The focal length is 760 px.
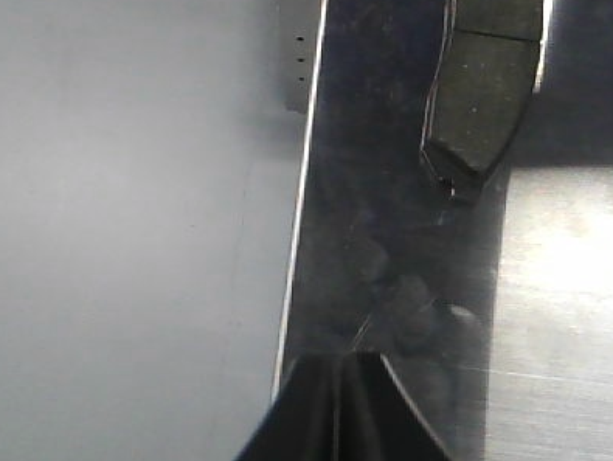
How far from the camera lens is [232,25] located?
3.773 feet

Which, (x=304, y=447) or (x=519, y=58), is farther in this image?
(x=519, y=58)

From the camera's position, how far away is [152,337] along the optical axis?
3.484 feet

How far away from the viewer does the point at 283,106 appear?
1096 mm

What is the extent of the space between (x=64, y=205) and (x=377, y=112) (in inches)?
36.67

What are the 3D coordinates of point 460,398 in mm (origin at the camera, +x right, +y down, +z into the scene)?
(49, 53, 243)

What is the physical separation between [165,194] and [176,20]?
0.290 meters

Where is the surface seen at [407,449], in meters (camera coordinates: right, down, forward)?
(0.011, 0.025, 0.086)

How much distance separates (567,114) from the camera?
27.0 cm

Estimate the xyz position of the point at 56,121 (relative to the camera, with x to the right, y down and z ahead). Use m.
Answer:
(-0.374, -0.163, 1.165)

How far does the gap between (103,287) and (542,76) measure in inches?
35.50

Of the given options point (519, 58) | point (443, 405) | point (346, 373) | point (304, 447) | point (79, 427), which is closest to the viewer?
point (304, 447)

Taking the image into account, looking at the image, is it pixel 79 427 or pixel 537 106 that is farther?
pixel 79 427

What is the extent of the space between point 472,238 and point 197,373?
832 mm

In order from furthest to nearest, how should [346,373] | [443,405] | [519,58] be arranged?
[519,58] > [443,405] > [346,373]

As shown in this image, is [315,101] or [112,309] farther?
[112,309]

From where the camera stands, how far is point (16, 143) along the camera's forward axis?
1.156m

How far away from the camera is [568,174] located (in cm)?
26.4

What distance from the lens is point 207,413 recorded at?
101.7 cm

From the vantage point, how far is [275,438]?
0.294 feet

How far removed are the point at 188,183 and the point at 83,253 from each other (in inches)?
6.98

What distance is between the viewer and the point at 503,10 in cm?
27.6

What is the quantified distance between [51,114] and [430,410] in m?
1.043
